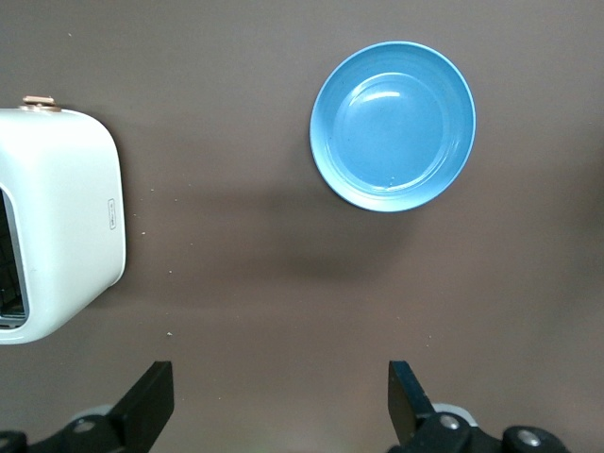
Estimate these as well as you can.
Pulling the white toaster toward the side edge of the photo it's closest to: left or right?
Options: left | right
left

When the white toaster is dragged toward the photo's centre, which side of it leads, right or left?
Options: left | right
right

